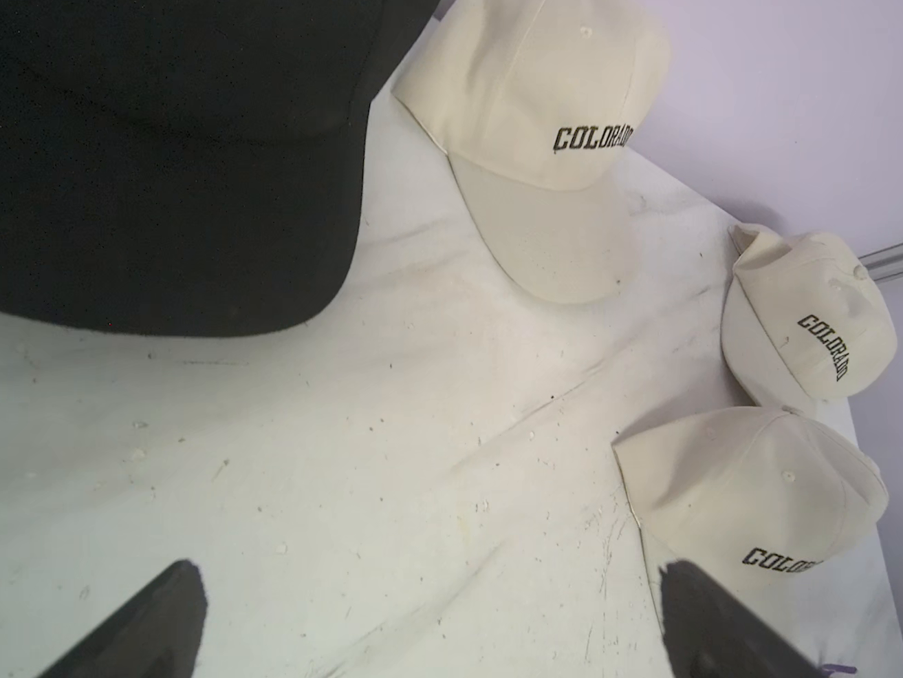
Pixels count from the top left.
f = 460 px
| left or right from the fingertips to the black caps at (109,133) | Left. |
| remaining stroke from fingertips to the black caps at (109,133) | 12.3 cm. |
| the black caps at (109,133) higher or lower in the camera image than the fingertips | Higher. |
